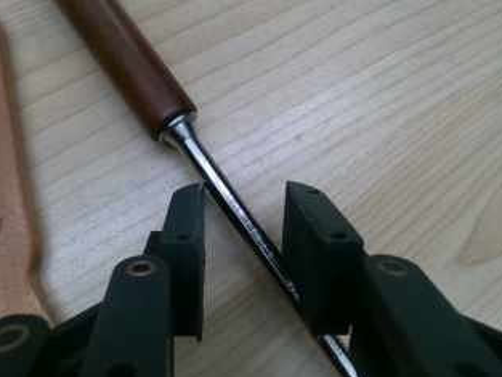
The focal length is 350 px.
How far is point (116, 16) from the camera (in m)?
0.109
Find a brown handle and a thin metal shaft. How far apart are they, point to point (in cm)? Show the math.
Brown handle: pixel (157, 100), depth ≈ 10.4 cm
Thin metal shaft: pixel (178, 135), depth ≈ 9.7 cm
Gap in the image plane ≈ 1.4 cm
Depth gap = 10.4 − 9.7 = 0.7 cm
Straight-line distance = √(gap in the image plane² + depth gap²) = √(1.4² + 0.7²) = 1.6 cm
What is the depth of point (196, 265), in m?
0.072
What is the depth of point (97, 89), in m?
0.120
